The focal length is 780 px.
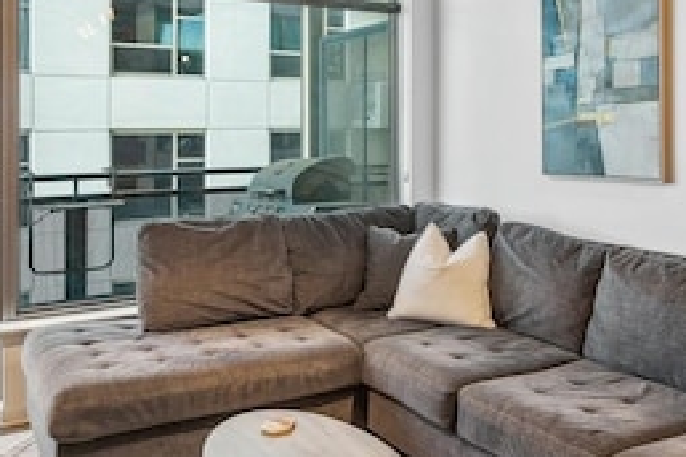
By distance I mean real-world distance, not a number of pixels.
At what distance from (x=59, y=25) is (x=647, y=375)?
3172mm

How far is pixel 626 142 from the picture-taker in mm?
3361

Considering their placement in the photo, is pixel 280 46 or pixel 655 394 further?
pixel 280 46

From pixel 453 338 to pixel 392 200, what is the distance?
1671 mm

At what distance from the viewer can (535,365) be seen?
119 inches

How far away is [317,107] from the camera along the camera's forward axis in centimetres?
467

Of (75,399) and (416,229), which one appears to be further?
(416,229)

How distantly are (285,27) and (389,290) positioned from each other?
1.69 metres

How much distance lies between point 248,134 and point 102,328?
1.39 m

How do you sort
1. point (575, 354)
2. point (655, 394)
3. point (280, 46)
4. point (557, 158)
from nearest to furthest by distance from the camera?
point (655, 394) → point (575, 354) → point (557, 158) → point (280, 46)

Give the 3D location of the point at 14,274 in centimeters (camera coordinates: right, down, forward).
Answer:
(-156, 19, 398)

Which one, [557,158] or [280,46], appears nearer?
[557,158]

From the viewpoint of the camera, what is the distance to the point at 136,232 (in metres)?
3.99

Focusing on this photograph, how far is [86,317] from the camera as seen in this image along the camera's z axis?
161 inches

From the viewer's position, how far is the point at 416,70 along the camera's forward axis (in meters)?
4.71

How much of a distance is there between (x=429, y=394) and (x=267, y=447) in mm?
778

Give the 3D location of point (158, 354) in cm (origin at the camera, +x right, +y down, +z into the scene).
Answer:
(-70, 47, 322)

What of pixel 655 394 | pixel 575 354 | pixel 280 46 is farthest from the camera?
pixel 280 46

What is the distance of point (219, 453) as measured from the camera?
237 centimetres

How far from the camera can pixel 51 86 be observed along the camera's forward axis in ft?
13.1

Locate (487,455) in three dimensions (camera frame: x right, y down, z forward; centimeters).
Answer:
(50, 76, 277)

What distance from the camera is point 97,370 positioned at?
120 inches

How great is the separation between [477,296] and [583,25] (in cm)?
136
